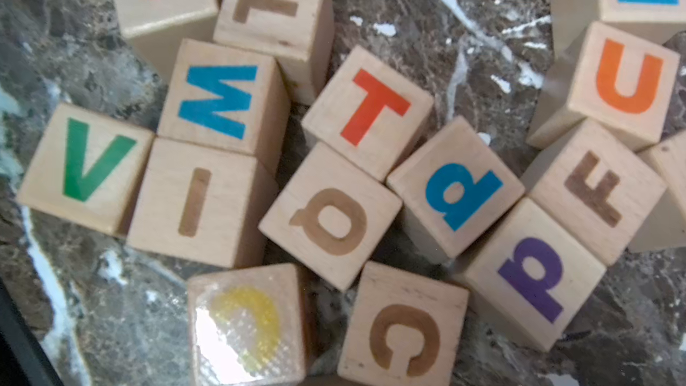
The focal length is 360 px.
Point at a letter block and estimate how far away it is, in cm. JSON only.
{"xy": [80, 183], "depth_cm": 10.2}
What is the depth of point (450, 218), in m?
0.103
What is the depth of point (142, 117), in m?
0.137
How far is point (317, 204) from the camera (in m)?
0.102
